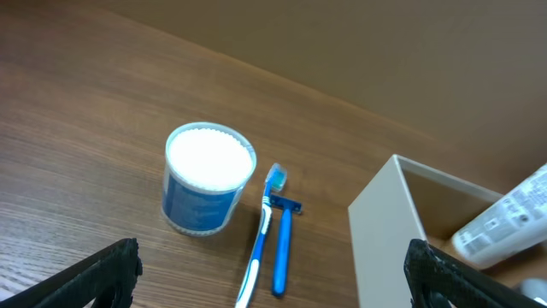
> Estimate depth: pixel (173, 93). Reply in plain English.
Along the camera's viewing axis, pixel (173, 93) is 0.432 m out.
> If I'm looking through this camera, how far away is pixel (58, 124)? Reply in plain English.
From the lens, pixel (58, 124) is about 0.315 m away.
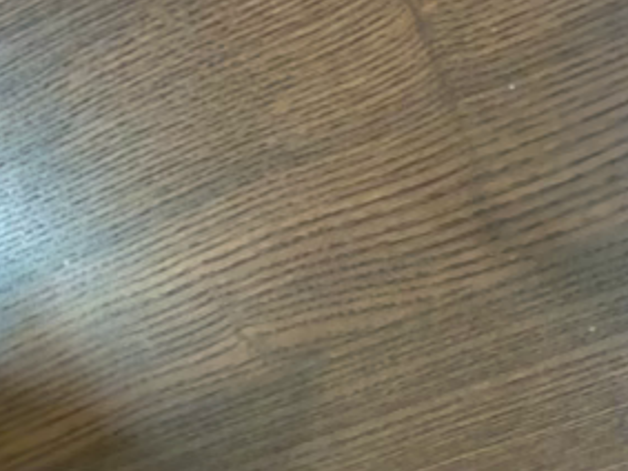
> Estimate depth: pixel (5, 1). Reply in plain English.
Along the camera's viewing axis, pixel (5, 1) is 0.193 m out.
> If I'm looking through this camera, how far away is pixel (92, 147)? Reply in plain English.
From the lens, pixel (92, 147) is about 0.197 m away.
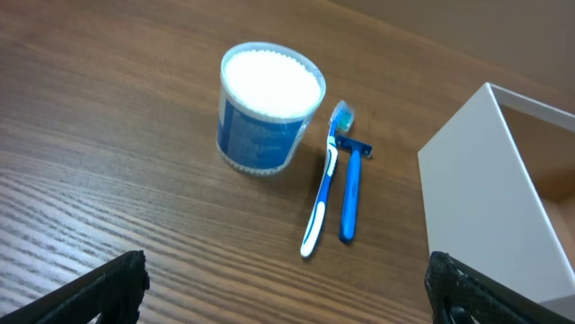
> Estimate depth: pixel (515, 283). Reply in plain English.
Along the camera's viewing axis, pixel (515, 283) is 0.177 m out.
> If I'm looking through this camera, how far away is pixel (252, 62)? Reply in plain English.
From the lens, pixel (252, 62) is about 0.225 m away.
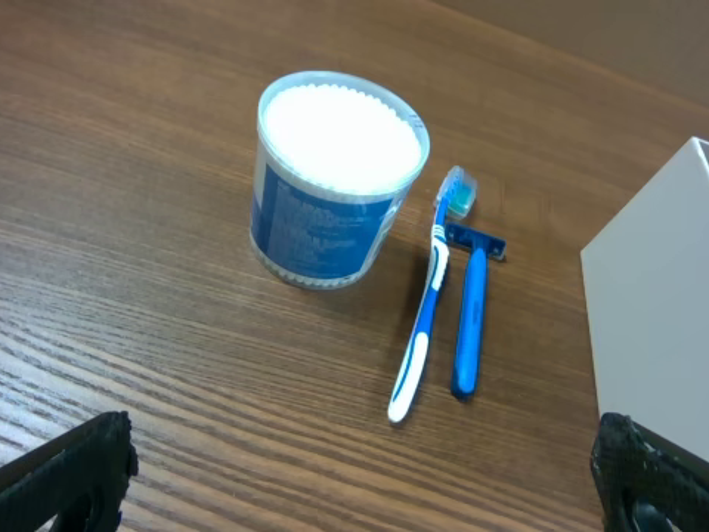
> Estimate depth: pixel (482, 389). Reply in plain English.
Along the camera's viewing axis, pixel (482, 389) is 0.249 m out.
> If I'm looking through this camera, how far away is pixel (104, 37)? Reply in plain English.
From the lens, pixel (104, 37) is about 0.354 m away.
